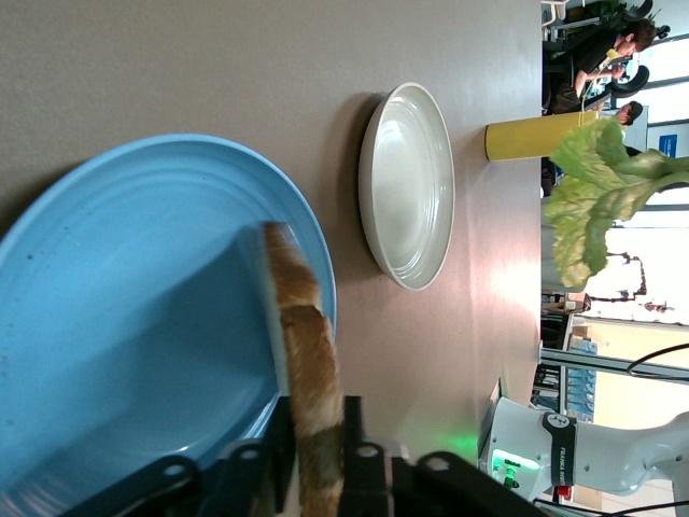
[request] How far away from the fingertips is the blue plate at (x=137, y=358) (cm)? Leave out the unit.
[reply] 9.4
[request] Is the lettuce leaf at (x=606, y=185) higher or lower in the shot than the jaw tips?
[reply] higher
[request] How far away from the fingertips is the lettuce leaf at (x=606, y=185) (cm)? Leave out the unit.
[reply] 27.0
